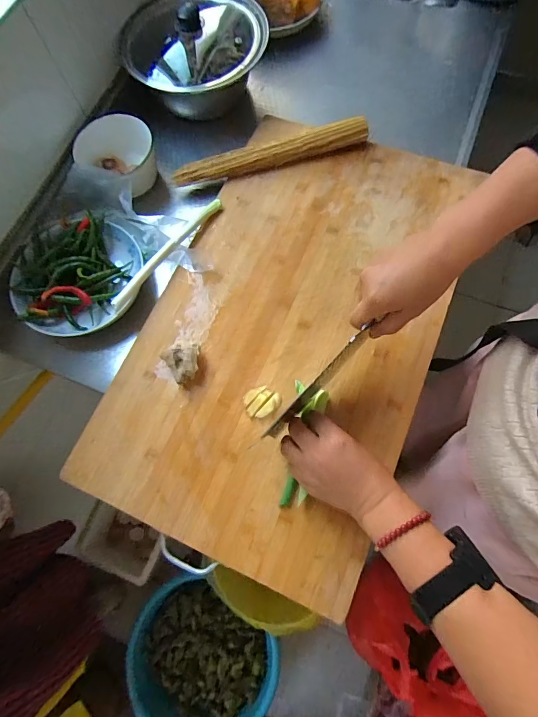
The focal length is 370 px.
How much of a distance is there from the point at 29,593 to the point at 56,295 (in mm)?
477

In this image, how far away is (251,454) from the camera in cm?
46.8

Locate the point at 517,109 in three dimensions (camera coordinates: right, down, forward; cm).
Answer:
(93.8, -93.8, 139.4)

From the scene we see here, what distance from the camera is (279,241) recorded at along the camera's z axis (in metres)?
0.56

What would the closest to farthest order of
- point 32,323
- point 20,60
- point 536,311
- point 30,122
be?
point 536,311 < point 32,323 < point 20,60 < point 30,122

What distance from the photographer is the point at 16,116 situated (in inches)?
25.09

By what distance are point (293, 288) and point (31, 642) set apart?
0.66 metres

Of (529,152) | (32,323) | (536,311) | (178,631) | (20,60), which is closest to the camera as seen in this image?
(529,152)

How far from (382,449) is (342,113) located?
0.61 meters

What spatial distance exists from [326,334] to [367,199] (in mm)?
234

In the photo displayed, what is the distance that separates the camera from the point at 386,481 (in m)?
0.38

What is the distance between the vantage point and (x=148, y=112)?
64.4 cm

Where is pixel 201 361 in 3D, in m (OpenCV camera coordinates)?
(-0.093, 0.004, 0.504)

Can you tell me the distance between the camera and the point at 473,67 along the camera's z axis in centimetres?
65.4

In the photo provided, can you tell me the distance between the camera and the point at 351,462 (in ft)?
1.26

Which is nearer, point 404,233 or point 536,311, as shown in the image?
point 536,311

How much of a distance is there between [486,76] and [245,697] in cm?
144.5

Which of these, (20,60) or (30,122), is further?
(30,122)

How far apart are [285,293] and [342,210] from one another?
0.533 ft

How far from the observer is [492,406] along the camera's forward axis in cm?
36.0

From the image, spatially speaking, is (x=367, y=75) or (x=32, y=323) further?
(x=367, y=75)

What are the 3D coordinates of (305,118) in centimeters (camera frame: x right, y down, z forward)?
(6.9, -45.2, 69.7)

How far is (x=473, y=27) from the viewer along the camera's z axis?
0.67 meters
